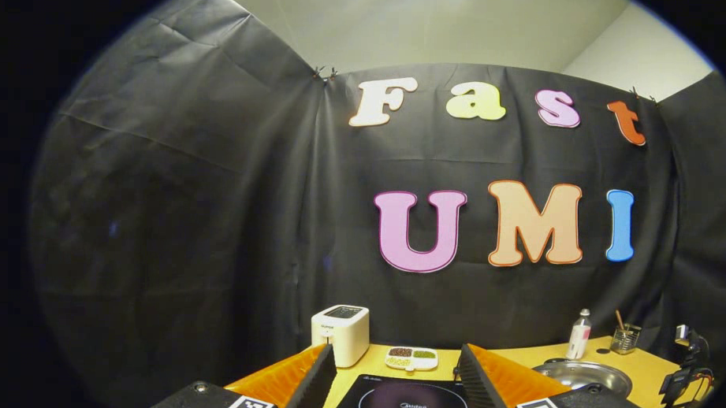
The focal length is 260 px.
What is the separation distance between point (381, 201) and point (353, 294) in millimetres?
363

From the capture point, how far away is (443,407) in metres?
0.31

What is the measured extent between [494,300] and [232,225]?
2.618 ft

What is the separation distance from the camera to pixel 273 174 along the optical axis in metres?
0.79

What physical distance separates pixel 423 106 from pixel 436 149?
221 mm

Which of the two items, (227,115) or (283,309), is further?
(283,309)

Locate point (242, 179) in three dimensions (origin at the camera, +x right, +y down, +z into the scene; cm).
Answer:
(-34.1, -8.8, 65.5)

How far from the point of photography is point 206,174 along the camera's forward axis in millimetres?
534

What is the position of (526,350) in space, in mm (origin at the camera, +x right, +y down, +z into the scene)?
(510, 519, 541)

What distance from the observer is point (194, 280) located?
47.3cm

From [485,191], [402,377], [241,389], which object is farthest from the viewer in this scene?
[485,191]

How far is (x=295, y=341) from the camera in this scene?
80.0cm

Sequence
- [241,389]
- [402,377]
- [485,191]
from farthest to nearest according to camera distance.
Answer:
[485,191], [402,377], [241,389]

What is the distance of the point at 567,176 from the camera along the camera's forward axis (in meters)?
0.61

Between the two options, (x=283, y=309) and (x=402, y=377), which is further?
(x=283, y=309)

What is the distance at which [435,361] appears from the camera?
1.821 ft

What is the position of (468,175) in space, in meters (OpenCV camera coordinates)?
(0.319, -0.108, 0.722)

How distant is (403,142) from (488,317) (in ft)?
2.33

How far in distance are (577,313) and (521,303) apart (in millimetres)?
238

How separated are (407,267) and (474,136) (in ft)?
1.74

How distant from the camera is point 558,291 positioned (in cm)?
56.8

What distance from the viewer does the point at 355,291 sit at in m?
0.79

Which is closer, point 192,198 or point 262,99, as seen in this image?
point 192,198
